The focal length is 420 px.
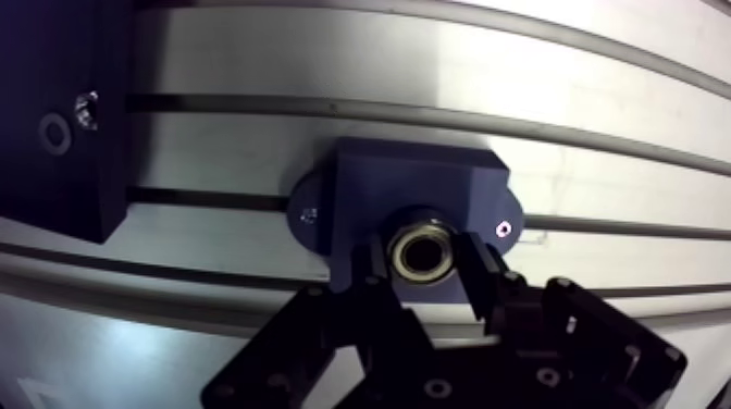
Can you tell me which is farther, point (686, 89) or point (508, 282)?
point (686, 89)

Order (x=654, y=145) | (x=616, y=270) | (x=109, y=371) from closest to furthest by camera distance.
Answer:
(x=654, y=145)
(x=616, y=270)
(x=109, y=371)

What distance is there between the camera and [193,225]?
8.34 inches

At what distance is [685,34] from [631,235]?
0.127 m

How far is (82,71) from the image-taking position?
0.538 feet

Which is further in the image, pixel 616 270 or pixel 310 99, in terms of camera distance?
pixel 616 270

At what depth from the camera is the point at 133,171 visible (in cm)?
19.7

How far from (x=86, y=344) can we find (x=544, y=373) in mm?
286

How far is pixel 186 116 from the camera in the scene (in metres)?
0.185

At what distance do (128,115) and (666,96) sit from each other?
11.24 inches

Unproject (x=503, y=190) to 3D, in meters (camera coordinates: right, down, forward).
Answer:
(0.068, -0.008, 0.176)

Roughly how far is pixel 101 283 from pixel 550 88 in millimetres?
282

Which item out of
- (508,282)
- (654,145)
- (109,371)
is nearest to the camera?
(508,282)

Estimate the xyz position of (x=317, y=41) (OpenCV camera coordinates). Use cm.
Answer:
(-1.4, -7.2, 17.0)

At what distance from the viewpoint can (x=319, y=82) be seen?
7.01 inches

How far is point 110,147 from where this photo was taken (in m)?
0.170

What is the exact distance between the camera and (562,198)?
0.670ft

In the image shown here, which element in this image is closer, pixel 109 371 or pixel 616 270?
pixel 616 270

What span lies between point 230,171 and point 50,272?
0.528ft

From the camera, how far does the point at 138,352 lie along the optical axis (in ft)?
0.793

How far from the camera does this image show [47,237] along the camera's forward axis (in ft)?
0.708

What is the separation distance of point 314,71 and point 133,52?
8.9cm

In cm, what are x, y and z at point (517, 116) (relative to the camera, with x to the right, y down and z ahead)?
(8.0, -4.4, 18.5)
